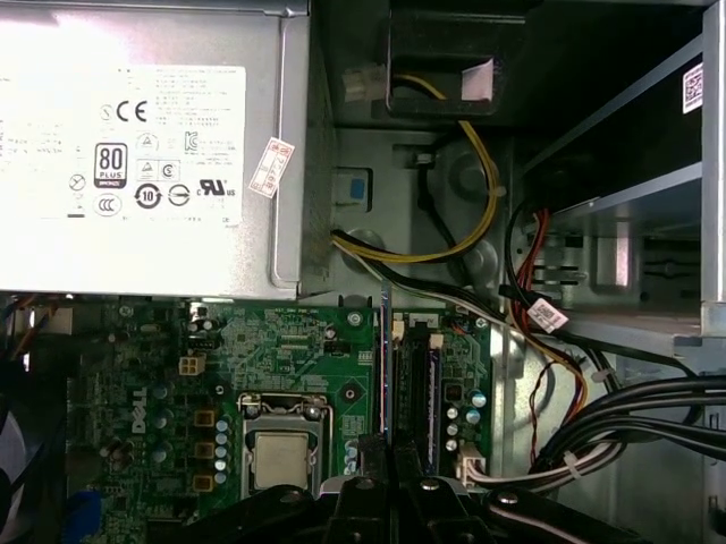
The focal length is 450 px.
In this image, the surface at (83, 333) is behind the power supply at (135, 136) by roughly 121 millimeters.
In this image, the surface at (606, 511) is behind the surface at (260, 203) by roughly 155 millimeters.
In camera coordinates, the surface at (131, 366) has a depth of 258 millimeters.
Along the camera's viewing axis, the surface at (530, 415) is 267 millimeters out.
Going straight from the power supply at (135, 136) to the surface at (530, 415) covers 250 millimeters.
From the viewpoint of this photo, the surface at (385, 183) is 271 millimeters away.
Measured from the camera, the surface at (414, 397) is 252 millimeters away.
